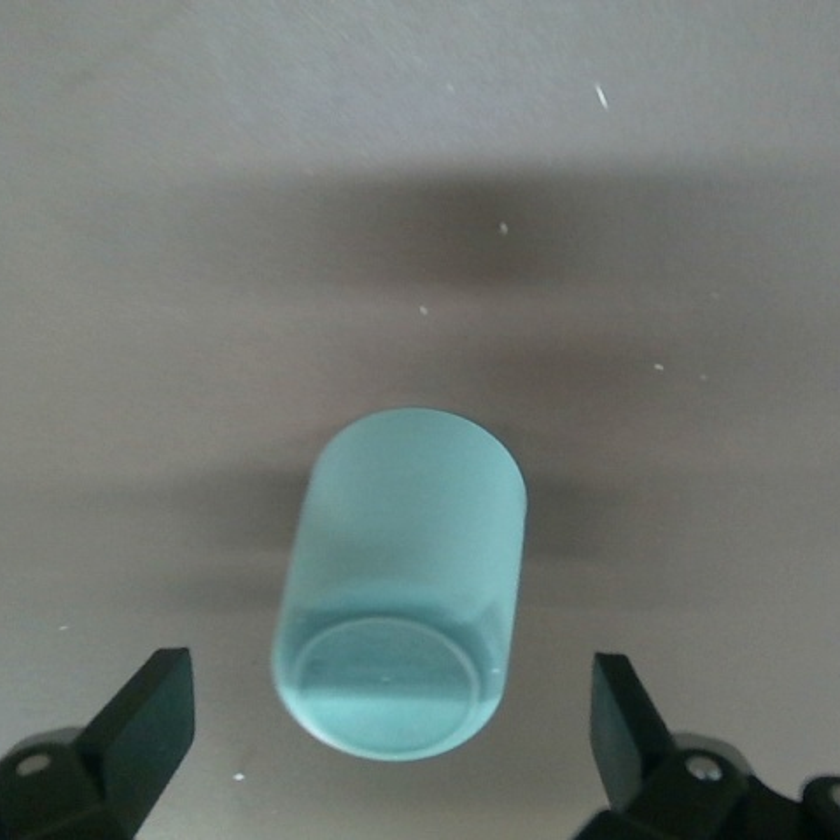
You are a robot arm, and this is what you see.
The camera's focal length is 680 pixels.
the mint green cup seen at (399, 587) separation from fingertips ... 27 mm.
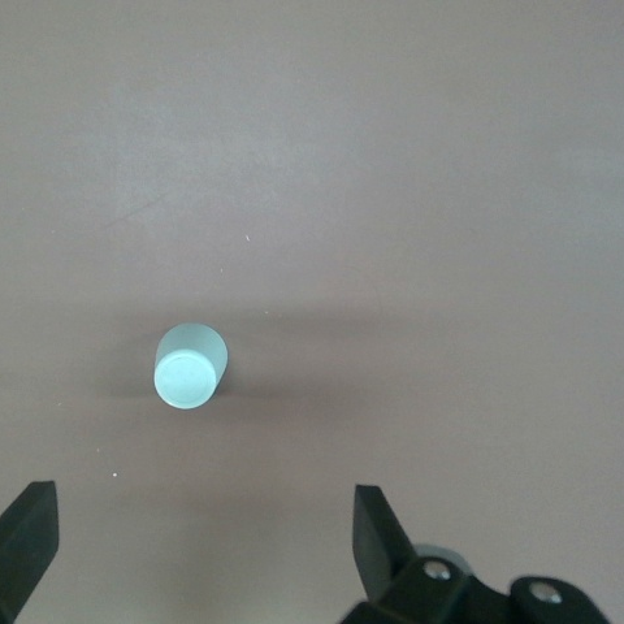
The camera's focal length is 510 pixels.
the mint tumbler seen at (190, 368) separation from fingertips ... 288 mm.
